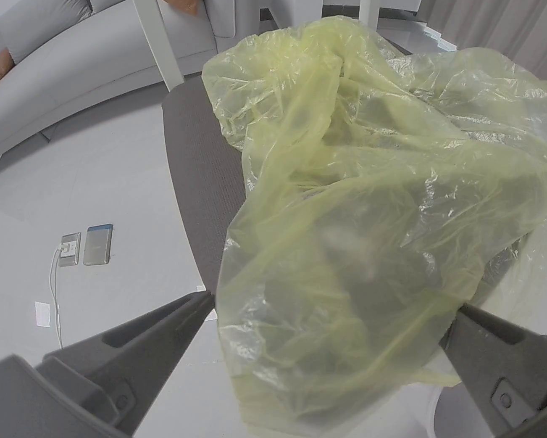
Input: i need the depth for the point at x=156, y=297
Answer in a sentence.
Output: Its depth is about 0.583 m.
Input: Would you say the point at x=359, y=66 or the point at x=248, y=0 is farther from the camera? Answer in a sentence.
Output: I'd go with the point at x=248, y=0.
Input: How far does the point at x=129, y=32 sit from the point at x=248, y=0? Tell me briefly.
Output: Somewhere around 0.432 m.
